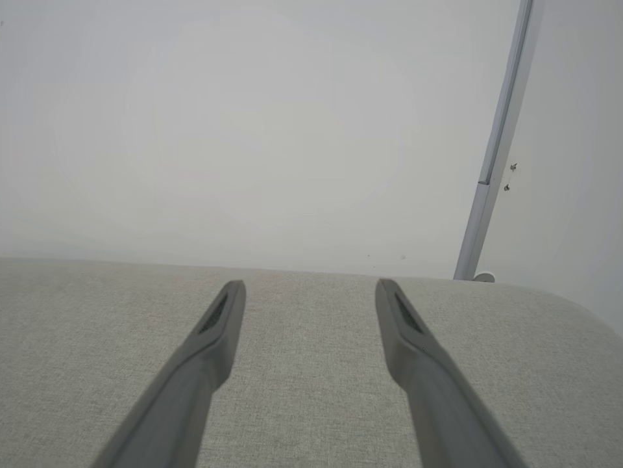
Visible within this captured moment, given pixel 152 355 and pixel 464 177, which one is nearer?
pixel 152 355

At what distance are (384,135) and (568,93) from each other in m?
0.316

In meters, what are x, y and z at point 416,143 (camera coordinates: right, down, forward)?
(0.173, -0.150, 0.535)

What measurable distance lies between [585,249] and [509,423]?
1.851 feet

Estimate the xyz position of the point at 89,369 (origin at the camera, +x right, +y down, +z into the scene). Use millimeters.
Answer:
(-201, 122, 280)

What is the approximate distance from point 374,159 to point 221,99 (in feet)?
0.885

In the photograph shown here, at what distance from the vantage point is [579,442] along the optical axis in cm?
23.7

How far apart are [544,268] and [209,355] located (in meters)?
0.768

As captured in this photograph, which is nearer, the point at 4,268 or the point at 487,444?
the point at 487,444

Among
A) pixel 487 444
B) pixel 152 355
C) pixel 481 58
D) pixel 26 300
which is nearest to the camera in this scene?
pixel 487 444

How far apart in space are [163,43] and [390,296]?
0.559m

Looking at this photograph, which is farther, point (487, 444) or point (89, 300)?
point (89, 300)

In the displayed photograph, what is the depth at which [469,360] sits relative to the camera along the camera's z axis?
0.306m

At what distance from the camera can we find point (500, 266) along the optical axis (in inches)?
26.21

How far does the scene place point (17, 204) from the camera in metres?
0.595

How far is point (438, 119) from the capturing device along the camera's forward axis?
52.1cm

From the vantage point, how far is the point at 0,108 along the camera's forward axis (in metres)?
0.523

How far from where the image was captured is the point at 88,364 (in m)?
0.283

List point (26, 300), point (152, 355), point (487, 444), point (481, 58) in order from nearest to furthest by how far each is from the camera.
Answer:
point (487, 444), point (152, 355), point (26, 300), point (481, 58)

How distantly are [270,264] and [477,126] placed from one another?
1.421 ft

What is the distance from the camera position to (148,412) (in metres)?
0.063

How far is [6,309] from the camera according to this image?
1.152 ft

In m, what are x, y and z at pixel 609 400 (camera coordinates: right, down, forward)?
(0.256, 0.143, 0.271)
